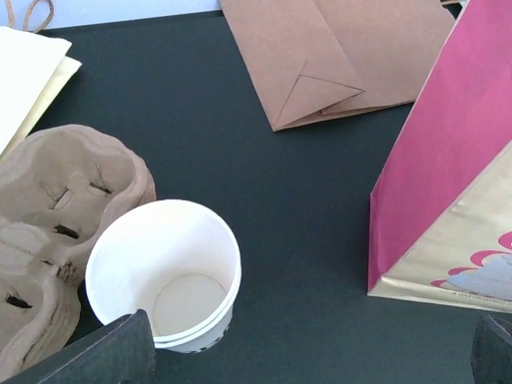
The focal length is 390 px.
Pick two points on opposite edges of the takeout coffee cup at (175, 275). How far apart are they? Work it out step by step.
Actual size ≈ 8.8 cm
Endpoints: (91, 254), (238, 291)
Size in the image = √((238 - 91)² + (291 - 254)²) = 152 px
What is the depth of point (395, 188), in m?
0.316
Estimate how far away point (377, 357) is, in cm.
33.9
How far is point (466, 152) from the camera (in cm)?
19.1
